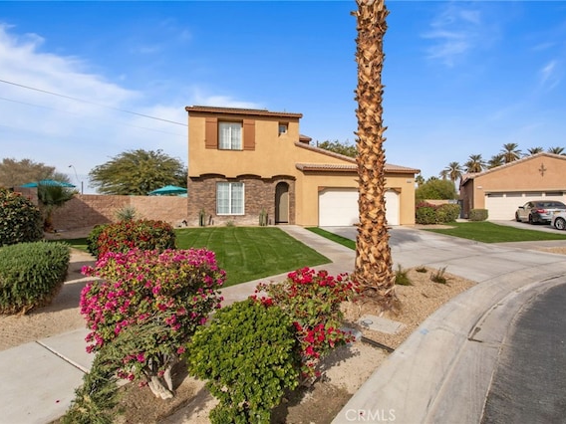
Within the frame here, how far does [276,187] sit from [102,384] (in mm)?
18200

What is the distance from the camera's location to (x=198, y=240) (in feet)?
45.0

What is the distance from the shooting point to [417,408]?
10.1 feet

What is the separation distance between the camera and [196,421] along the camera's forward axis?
9.18ft

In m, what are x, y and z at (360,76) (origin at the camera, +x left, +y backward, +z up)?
(-1.43, -5.84, 2.51)

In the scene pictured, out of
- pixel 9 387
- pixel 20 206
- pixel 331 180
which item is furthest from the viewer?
pixel 331 180

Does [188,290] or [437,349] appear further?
[437,349]

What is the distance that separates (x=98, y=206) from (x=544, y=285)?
22.6 metres

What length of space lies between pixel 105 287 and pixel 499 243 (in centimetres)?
1585

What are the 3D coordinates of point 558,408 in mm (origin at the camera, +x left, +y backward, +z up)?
(-2813, -3176, -2008)

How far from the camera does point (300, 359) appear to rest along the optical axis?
2975 millimetres

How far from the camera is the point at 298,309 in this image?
321cm

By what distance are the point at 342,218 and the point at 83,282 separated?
579 inches

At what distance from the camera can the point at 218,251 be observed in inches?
439

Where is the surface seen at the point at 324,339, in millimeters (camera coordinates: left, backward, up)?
(-382, -2924, -1177)

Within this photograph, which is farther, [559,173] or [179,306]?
[559,173]

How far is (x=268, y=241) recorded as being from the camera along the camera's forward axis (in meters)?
13.7

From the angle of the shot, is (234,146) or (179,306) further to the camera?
(234,146)

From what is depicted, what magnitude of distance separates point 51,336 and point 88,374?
2552mm

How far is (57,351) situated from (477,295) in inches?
301

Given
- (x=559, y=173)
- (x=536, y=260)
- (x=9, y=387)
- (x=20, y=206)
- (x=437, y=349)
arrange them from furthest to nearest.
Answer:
(x=559, y=173) → (x=536, y=260) → (x=20, y=206) → (x=437, y=349) → (x=9, y=387)

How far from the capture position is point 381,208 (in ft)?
18.5

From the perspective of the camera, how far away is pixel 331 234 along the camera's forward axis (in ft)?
52.5
